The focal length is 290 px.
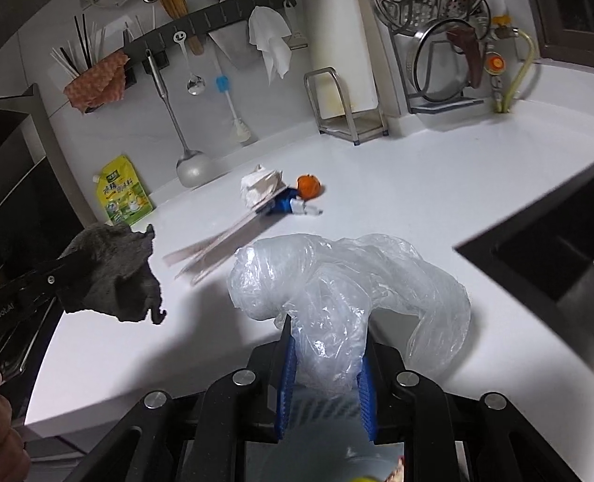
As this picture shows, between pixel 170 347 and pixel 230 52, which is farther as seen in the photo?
pixel 230 52

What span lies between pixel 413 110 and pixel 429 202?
0.303 metres

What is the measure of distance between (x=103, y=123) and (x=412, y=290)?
79.5cm

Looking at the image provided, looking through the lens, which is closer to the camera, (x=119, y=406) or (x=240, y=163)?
(x=119, y=406)

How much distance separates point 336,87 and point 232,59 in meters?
0.280

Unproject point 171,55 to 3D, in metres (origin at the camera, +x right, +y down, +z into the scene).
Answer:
(-0.316, -0.455, 0.550)

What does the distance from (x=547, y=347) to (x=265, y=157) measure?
2.265 ft

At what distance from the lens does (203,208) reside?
0.541 meters

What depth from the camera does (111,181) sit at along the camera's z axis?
0.641 metres

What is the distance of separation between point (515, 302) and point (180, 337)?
291mm

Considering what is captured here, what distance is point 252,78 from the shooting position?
637mm

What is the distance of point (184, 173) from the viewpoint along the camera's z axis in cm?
64.5

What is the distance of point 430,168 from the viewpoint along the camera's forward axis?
1.211 feet

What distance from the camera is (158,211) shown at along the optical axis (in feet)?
2.168

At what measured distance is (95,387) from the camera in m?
0.227

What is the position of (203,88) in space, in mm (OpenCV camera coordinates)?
(-228, -363, 594)

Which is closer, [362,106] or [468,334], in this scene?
[468,334]

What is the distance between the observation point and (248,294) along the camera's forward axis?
121 mm

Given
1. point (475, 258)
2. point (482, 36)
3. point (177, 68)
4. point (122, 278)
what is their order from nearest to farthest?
point (122, 278) < point (475, 258) < point (482, 36) < point (177, 68)

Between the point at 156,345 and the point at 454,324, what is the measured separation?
265mm

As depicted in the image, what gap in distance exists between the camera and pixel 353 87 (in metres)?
0.471

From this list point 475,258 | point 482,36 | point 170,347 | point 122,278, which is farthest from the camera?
point 482,36

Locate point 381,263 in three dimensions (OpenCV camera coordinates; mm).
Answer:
(37, 10, 122)
